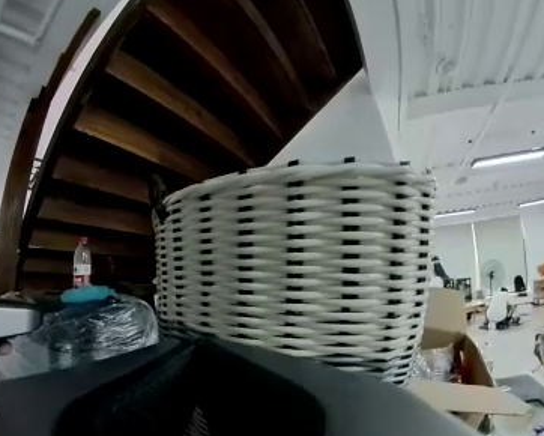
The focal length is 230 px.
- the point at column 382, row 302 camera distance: 0.166 metres
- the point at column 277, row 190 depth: 0.169 metres
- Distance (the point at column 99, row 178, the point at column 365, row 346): 1.340 metres
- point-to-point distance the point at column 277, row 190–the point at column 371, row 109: 1.766 metres
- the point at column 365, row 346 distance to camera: 0.166 metres
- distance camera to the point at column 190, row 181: 1.472 metres
